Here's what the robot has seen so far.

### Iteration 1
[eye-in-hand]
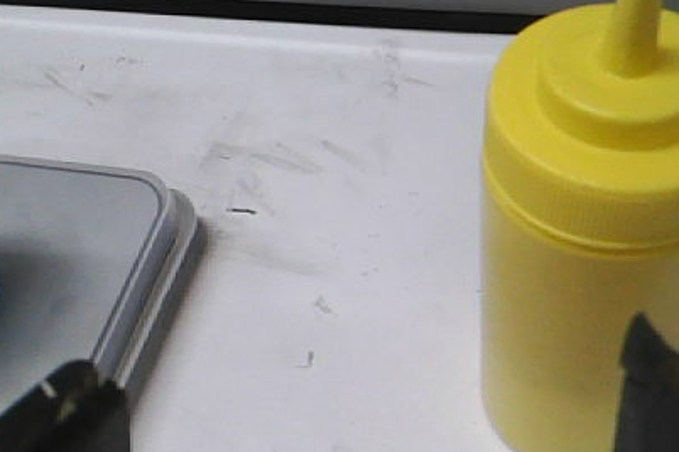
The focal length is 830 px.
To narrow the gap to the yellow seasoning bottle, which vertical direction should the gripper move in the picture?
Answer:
up

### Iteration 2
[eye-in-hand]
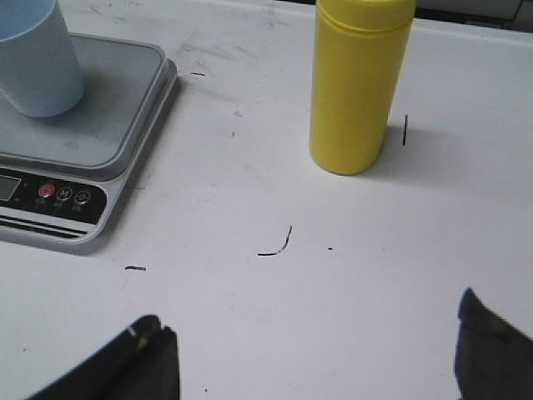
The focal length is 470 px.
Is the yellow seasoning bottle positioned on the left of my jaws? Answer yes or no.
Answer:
no
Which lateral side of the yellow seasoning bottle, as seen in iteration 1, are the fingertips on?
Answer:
left
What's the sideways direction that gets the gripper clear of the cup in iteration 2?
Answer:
right
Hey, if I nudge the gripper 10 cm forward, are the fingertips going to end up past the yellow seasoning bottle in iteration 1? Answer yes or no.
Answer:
yes
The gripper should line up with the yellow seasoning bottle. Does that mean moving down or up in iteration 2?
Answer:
up
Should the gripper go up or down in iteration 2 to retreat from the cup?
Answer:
down
